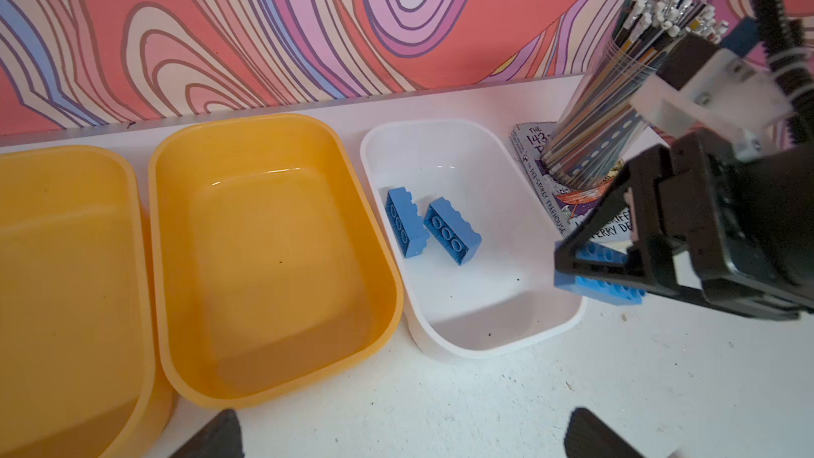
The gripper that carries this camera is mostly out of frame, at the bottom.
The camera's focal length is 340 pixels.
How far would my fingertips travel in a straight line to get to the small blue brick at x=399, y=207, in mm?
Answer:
263 mm
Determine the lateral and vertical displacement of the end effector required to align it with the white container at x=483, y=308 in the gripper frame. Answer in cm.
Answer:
Right 8.2 cm, then down 12.1 cm
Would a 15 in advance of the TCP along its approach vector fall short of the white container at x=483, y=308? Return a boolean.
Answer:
False
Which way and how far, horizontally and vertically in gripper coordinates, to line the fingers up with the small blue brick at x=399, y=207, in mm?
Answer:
Left 1 mm, then down 40 mm
